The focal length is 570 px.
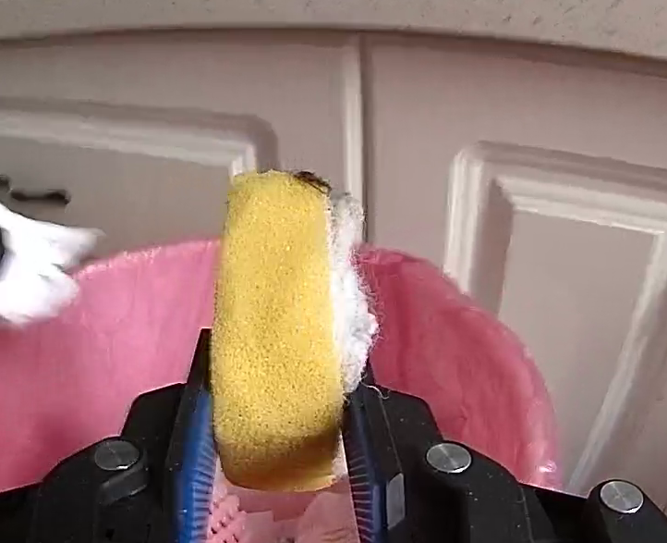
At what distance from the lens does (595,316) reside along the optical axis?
354mm

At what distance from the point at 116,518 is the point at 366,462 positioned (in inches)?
1.48

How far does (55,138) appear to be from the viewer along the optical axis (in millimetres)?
484

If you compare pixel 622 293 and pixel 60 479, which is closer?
pixel 60 479

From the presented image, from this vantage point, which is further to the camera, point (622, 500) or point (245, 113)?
point (245, 113)

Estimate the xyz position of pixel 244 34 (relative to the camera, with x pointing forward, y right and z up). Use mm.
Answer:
(345, -56, 153)

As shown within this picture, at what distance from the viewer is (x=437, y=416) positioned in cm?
25.9

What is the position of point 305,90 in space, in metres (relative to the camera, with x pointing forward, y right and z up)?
(0.353, -0.017, 0.116)

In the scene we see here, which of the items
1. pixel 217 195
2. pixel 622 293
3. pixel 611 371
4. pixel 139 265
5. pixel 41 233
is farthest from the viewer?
pixel 217 195

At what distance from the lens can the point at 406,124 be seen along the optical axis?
33.9cm

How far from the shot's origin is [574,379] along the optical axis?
38.6 cm

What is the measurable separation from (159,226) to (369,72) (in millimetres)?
245

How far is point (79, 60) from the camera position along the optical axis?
416mm

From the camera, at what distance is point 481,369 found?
0.727ft

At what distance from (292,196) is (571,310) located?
0.292 m

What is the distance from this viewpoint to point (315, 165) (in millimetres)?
382

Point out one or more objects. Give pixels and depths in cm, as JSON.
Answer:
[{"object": "yellow sponge", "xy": [276, 328], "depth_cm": 10.2}]
